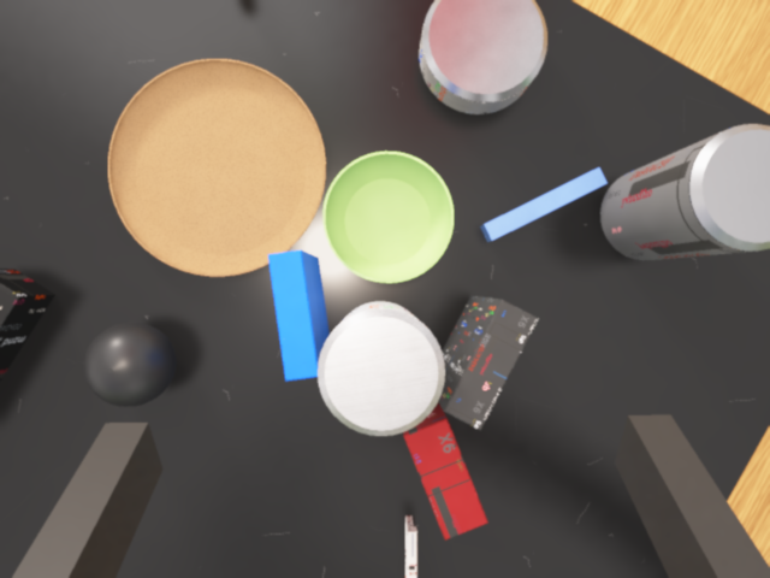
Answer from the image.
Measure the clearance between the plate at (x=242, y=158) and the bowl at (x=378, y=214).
1.1 centimetres.
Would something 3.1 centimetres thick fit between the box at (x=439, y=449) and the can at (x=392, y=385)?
No.
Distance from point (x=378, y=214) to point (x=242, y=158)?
10.7 centimetres.
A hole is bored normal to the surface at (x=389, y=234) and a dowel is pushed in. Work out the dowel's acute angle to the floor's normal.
0 deg.
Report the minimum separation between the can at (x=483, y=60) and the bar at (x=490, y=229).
6.9 centimetres.
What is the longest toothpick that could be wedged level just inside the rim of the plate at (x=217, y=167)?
15.1 centimetres.
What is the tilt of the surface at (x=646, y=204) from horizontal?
90 deg.
